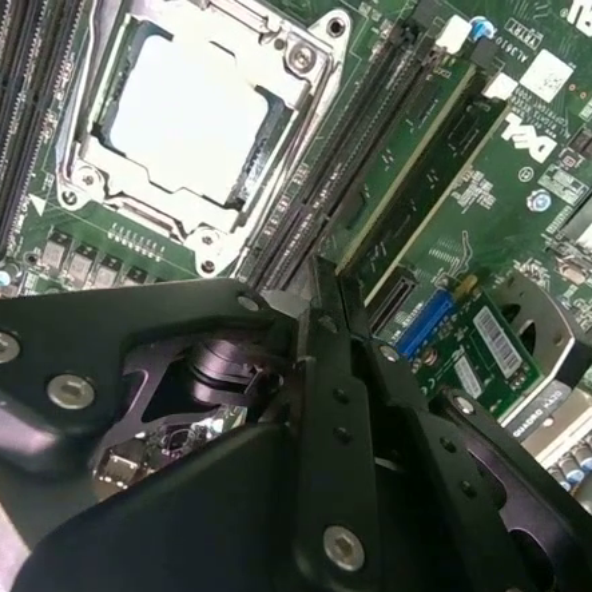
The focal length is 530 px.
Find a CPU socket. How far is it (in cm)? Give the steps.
Location: (202, 100)
Opposite edges: (77, 81), (303, 153)
Span in the image = sqrt((303 - 77)^2 + (153 - 81)^2) = 237 px
True span: about 7.7 cm
Distance = focal length * true span / span in the image = 530 * 7.7 / 237 = 17.2 cm
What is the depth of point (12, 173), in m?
0.19
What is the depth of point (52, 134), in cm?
18.3
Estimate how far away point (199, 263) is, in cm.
20.5
